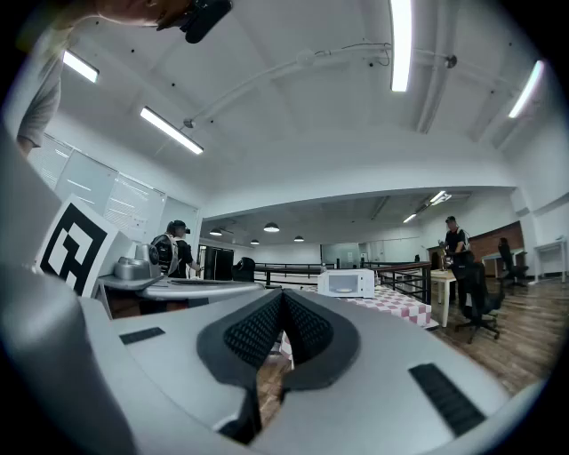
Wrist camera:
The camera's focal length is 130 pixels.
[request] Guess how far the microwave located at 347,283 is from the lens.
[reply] about 1.21 meters
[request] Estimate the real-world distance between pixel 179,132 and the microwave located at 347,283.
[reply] about 3.04 meters
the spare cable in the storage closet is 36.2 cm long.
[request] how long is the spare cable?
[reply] the spare cable is 36.2 cm long.
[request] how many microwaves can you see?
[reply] there's one microwave.
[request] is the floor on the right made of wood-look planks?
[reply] yes, it looks like wood planks
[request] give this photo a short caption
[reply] gripper's view of a bright open workspace
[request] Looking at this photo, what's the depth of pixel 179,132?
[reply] about 1.49 meters
